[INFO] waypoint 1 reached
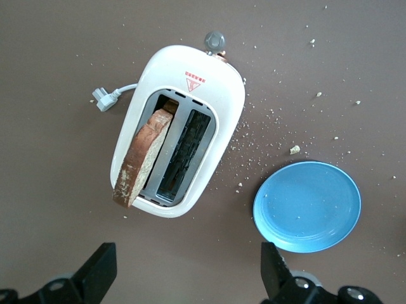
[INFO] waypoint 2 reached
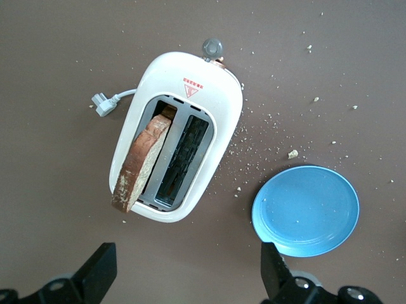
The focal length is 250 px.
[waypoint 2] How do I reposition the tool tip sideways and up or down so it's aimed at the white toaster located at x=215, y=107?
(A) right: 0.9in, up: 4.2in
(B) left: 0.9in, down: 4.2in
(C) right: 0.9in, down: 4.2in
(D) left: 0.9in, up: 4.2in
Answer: (A)
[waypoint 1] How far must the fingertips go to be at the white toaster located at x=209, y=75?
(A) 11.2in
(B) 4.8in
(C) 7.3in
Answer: (C)
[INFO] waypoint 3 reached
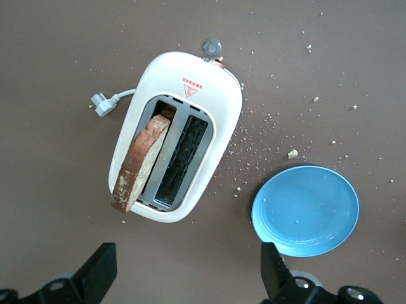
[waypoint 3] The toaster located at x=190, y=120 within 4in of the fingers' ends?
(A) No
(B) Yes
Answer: (A)
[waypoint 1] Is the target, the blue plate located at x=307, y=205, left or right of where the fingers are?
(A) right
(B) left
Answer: (A)
